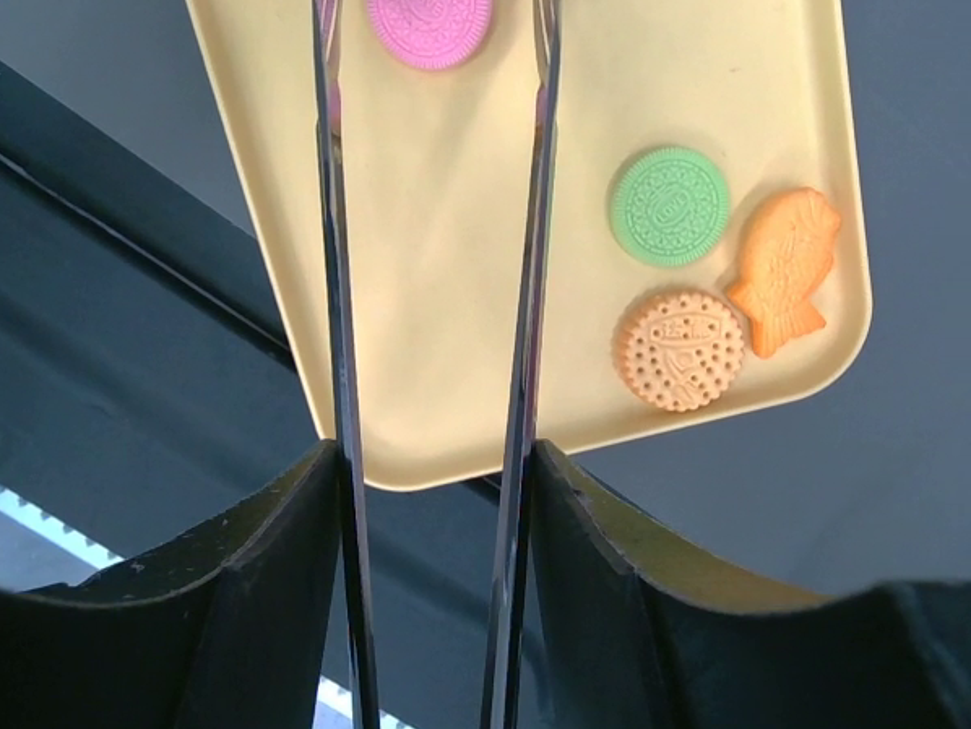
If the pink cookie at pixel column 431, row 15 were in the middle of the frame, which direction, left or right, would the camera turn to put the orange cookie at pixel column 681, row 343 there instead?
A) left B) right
B)
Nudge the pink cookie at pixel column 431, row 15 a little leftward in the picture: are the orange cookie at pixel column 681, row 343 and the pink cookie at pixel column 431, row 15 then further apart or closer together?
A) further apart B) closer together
A)
